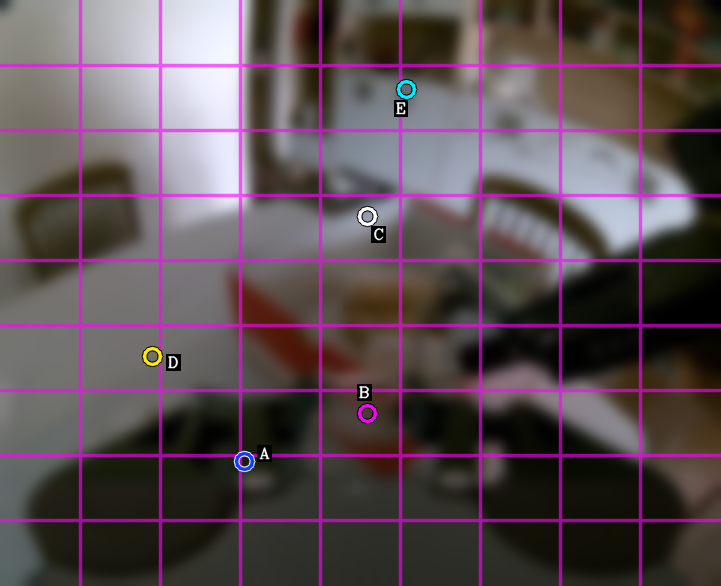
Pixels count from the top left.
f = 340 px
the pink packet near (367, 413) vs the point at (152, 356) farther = the point at (152, 356)
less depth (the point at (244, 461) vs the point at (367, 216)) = the point at (244, 461)
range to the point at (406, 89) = 1855mm
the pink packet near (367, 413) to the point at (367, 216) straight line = 306mm
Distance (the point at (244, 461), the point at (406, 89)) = 2291mm
